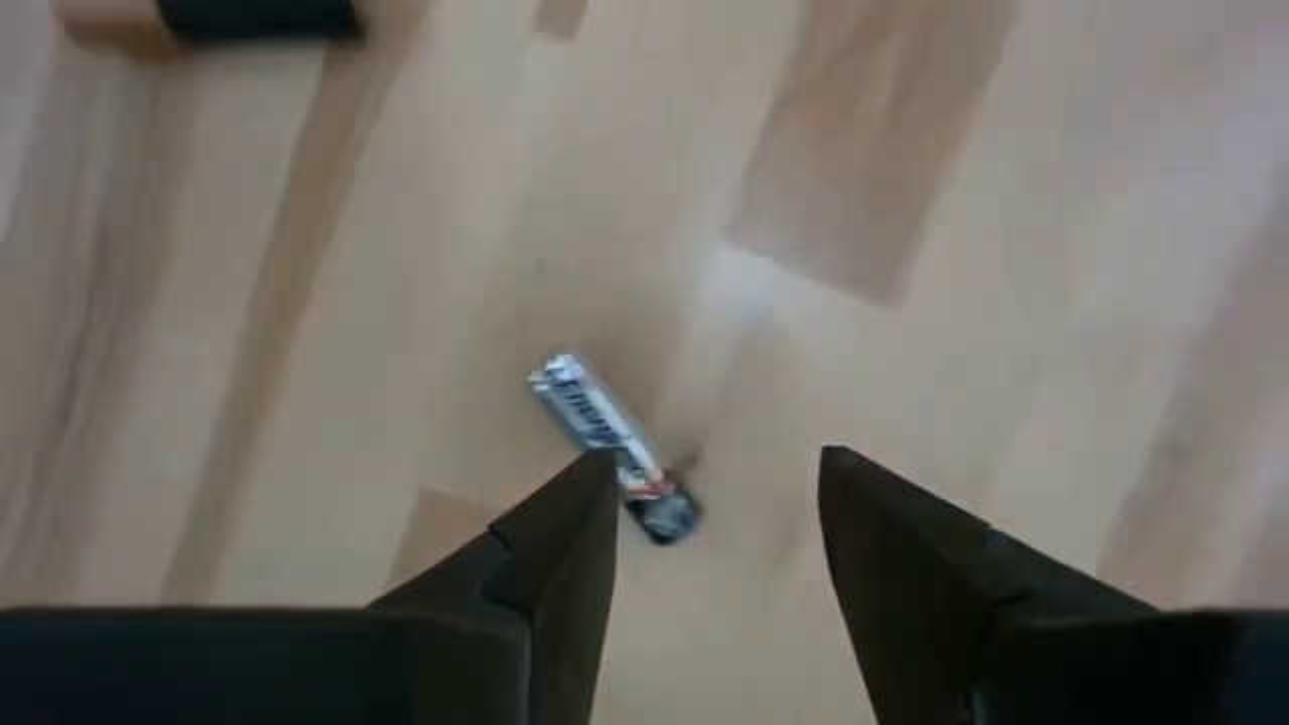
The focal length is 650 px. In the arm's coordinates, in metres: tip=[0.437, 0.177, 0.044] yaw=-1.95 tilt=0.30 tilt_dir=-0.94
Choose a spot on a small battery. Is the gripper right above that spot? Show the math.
Small battery: at (566, 383)
Going straight down, the gripper lands at: (672, 429)
Error right in the image ≈ -0.024 m
Error up in the image ≈ 0.012 m
Image right, in the arm's axes = (cos(yaw), sin(yaw)) = (cos(-1.95), sin(-1.95)) = (-0.370, -0.929)
Image up, in the arm's axes = (-sin(yaw), cos(yaw)) = (0.929, -0.370)
Move = error right · image right + error up · image up = -0.024 · (-0.370, -0.929) + 0.012 · (0.929, -0.370) = (0.020, 0.018) m
Goal = tip + move = (0.437, 0.177) + (0.020, 0.018) = (0.457, 0.195) m
Distance to move = √(0.020² + 0.018²) = 0.027 m
Lined up (within 0.02 m)? 0.027 ≥ 0.02, so no
